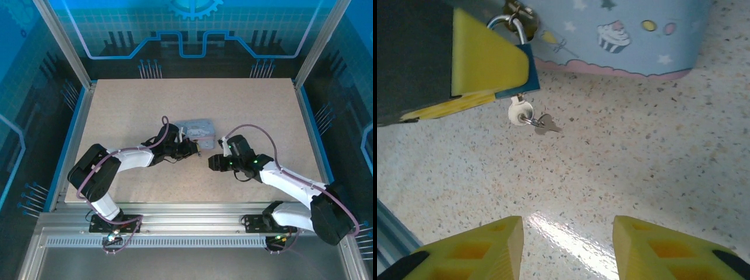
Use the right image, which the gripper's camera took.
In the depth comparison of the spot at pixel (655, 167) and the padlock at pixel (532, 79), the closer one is the padlock at pixel (532, 79).
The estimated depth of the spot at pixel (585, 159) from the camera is 18cm.
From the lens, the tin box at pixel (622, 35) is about 11cm away.
